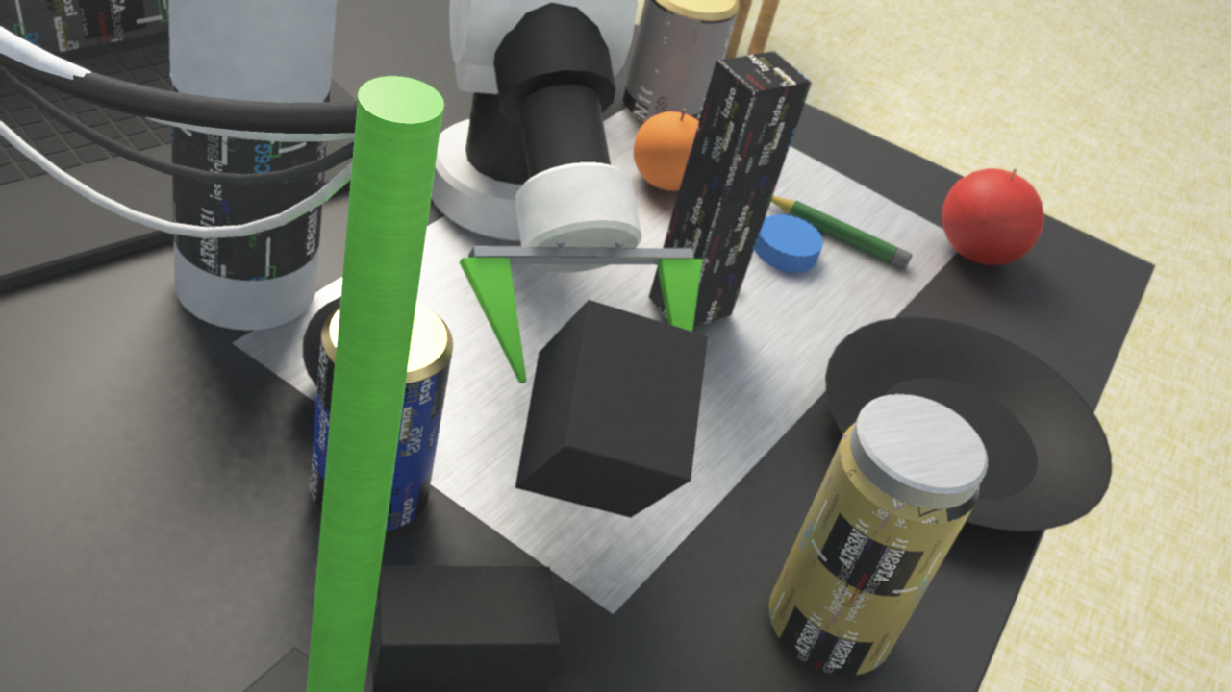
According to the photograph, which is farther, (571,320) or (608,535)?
(608,535)

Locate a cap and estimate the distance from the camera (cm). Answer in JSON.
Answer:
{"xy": [789, 243], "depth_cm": 98.4}

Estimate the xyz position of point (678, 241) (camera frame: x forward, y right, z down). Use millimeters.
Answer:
(881, 42, -69)

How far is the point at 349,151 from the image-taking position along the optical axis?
1.331 feet

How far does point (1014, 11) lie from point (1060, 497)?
2.797 meters

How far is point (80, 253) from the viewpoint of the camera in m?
0.828

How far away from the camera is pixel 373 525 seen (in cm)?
49.6

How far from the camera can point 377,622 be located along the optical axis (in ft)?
2.120

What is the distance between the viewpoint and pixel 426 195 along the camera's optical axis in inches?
15.79

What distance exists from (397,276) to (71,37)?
677 mm

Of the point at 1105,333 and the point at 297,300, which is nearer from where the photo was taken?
the point at 297,300

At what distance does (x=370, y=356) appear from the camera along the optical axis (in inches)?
17.15

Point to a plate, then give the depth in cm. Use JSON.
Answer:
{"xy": [998, 401], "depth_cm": 91.5}

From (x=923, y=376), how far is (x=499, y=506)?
1.081 feet

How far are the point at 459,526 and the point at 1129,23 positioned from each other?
10.531 ft

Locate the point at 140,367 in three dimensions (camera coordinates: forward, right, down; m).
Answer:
(0.783, -0.280, 0.013)

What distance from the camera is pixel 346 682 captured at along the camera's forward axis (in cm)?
56.1

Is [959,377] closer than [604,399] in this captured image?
No

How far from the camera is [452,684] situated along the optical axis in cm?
65.7
